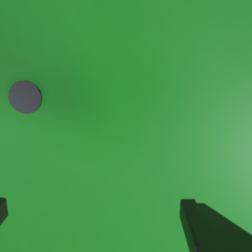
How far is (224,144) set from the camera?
0.179 meters

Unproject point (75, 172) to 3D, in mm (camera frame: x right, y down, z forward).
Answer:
(-33, 31, 186)

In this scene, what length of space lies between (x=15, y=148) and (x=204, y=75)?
12.7 centimetres

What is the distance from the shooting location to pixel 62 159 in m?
0.183

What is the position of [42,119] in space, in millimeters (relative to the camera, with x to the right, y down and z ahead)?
(-53, -4, 177)

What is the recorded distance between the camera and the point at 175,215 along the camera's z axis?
19.3 centimetres

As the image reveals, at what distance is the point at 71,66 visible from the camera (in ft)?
0.553

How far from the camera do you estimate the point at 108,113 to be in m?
0.175

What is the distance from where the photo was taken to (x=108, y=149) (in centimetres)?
18.1

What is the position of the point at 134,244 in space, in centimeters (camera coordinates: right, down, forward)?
(0.6, 8.3, 19.9)

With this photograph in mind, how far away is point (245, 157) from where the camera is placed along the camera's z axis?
0.595ft

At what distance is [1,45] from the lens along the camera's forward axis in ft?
0.544

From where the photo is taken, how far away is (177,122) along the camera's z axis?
0.578ft
